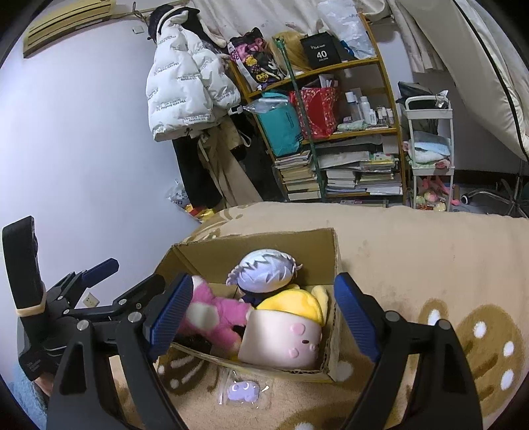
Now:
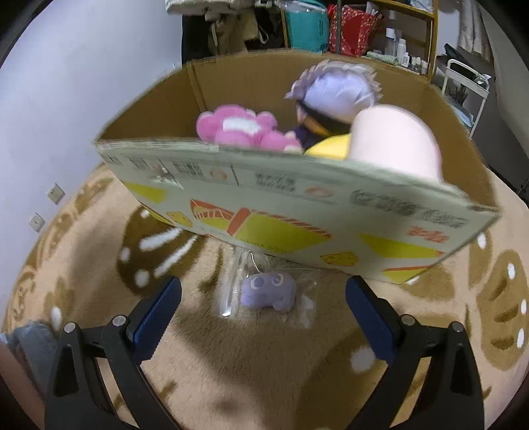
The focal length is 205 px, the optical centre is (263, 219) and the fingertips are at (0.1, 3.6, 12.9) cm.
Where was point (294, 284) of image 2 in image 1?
[256, 387]
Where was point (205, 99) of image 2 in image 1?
[192, 263]
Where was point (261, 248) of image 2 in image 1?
[239, 368]
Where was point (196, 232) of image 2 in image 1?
[203, 359]
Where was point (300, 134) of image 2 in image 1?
[248, 298]
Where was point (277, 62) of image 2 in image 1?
[225, 244]
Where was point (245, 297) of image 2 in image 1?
[230, 395]
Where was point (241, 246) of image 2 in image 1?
[228, 367]
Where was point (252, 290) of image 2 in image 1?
[233, 392]
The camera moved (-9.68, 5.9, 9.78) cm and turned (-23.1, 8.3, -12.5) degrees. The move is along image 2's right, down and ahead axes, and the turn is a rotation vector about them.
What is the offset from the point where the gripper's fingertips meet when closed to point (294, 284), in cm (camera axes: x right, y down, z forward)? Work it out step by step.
In image 1: (256, 387)
Lens distortion: too large to triangulate
Depth by eye ≈ 14.4 cm
Right of the camera = (x − centre x) × depth ÷ focal length = (294 − 263) × 14.4 ÷ 205 = 2.2 cm
Down from the camera = (y − centre y) × depth ÷ focal length = (284 − 219) × 14.4 ÷ 205 = 4.6 cm
Offset = (right, down, depth) − fingertips = (2.2, 4.6, 14.4) − (0.1, 3.6, 12.9) = (2.1, 1.0, 1.5) cm
Between the fingers? maybe
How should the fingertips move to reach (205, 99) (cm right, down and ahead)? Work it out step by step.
In image 1: (192, 263)
Lens distortion: too large to triangulate
Depth by eye ≈ 20.7 cm
Right of the camera ≈ -7.0 cm
Down from the camera ≈ -14.4 cm
Offset = (right, down, depth) − fingertips = (-7.0, -14.4, 20.7) − (0.1, 3.6, 12.9) = (-7.1, -18.0, 7.8) cm
Between the fingers? no
